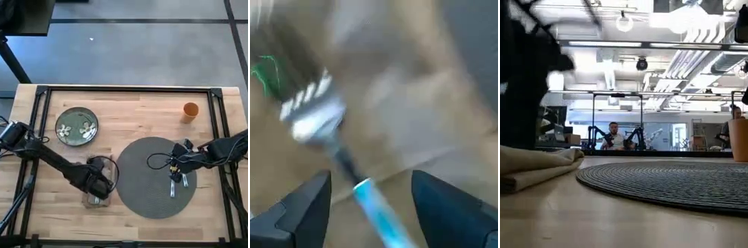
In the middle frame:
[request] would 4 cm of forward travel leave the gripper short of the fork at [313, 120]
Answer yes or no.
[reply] No.
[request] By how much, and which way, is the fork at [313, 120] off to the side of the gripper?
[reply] From here, 2.9 cm to the left.
